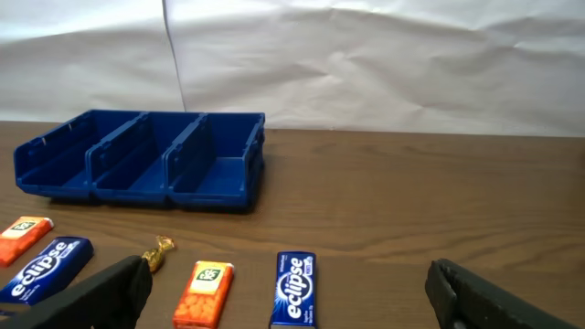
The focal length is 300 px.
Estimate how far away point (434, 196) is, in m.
0.418
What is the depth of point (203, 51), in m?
0.559
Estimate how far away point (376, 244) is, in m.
0.340
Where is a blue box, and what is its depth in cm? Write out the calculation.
Position in the image: (293, 315)
Edges: (275, 290), (315, 290)
Size in pixels = 315 - 275 = 40 px
Real size ≈ 3.5 cm
Depth = focal length * real size / size in pixels = 300 * 3.5 / 40 = 26.2 cm
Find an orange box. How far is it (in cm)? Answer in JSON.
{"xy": [197, 312], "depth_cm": 25.2}
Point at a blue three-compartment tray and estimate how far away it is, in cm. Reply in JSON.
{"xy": [126, 156], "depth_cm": 43.1}
